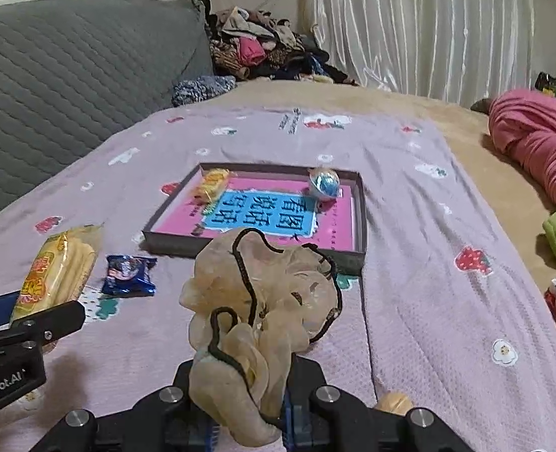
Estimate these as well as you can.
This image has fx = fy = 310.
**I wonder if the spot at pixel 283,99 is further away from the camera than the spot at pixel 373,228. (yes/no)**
Yes.

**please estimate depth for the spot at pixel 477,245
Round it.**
40 centimeters.

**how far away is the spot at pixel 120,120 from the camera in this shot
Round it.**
98 centimeters.

